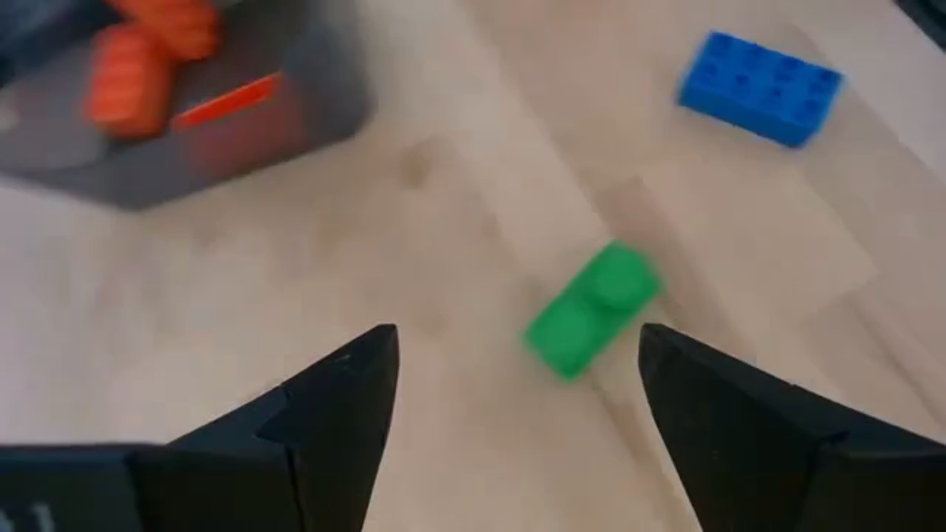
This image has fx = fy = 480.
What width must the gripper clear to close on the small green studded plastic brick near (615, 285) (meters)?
It measures about 0.029m.
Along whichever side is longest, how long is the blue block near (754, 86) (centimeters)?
Approximately 6.3cm.
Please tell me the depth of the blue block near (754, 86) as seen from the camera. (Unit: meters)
0.220m from the camera.
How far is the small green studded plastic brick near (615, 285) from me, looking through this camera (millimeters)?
Roughly 196mm.
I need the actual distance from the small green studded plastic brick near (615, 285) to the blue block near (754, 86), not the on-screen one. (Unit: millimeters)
Best guess: 120mm.
